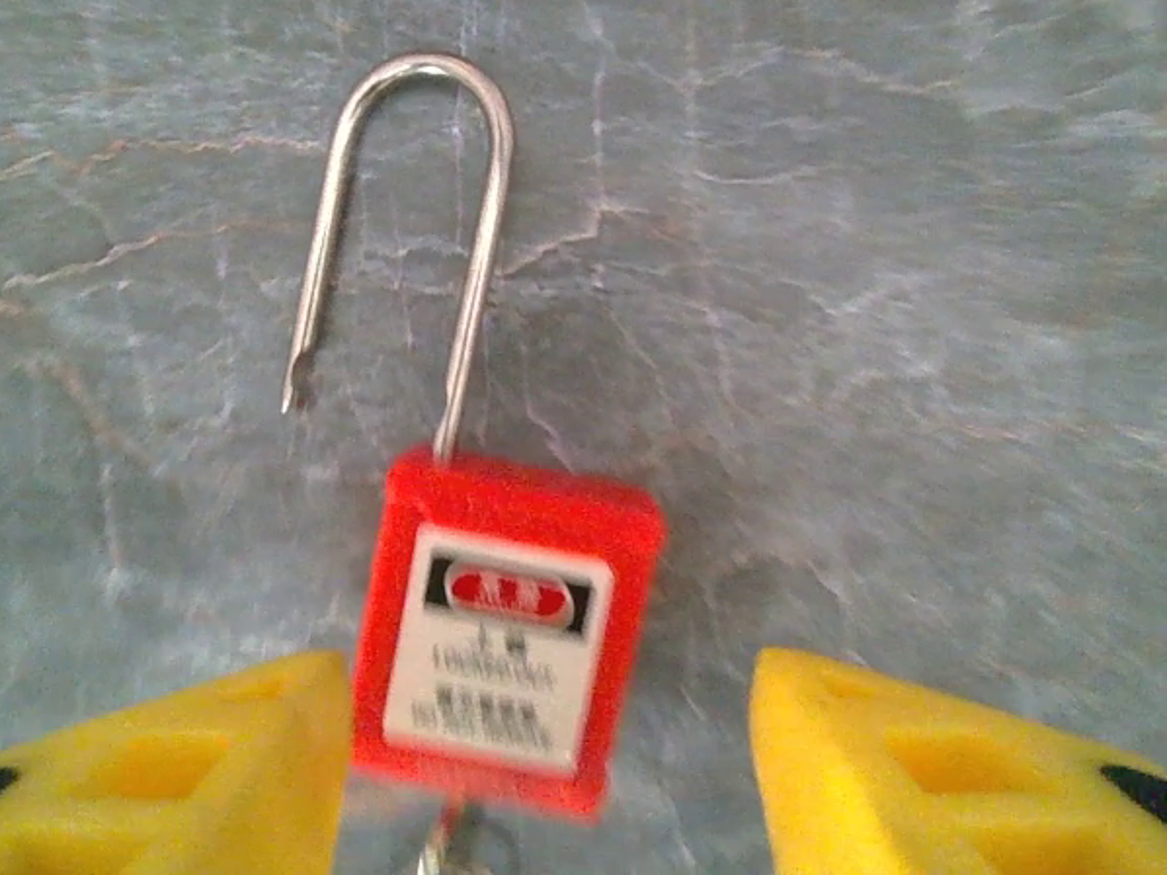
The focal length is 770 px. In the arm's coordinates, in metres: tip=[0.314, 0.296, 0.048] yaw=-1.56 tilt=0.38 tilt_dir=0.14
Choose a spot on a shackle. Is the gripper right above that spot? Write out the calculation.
Shackle: at (401, 69)
Spot straight below the gripper: (557, 647)
Gap right in the picture ≈ -0.025 m
Gap up in the picture ≈ 0.084 m
Picture right, in the arm's axes = (cos(yaw), sin(yaw)) = (cos(-1.56), sin(-1.56)) = (0.011, -1.000)
Picture up, in the arm's axes = (-sin(yaw), cos(yaw)) = (1.000, 0.011)
Move = gap right × picture right + gap up × picture up = -0.025 × (0.011, -1.000) + 0.084 × (1.000, 0.011) = (0.084, 0.026) m
Target = tip + move = (0.314, 0.296) + (0.084, 0.026) = (0.398, 0.322) m
Distance to move = √(0.084² + 0.026²) = 0.088 m
Lined up (within 0.02 m)? 0.088 ≥ 0.02, so no
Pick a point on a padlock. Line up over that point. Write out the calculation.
Padlock: at (510, 581)
Spot straight below the gripper: (557, 647)
Gap right in the picture ≈ -0.006 m
Gap up in the picture ≈ 0.010 m
Picture right, in the arm's axes = (cos(yaw), sin(yaw)) = (cos(-1.56), sin(-1.56)) = (0.011, -1.000)
Picture up, in the arm's axes = (-sin(yaw), cos(yaw)) = (1.000, 0.011)
Move = gap right × picture right + gap up × picture up = -0.006 × (0.011, -1.000) + 0.010 × (1.000, 0.011) = (0.010, 0.006) m
Target = tip + move = (0.314, 0.296) + (0.010, 0.006) = (0.324, 0.302) m
Distance to move = √(0.010² + 0.006²) = 0.012 m
Lined up to begin with (within 0.02 m)? 0.012 < 0.02, so yes
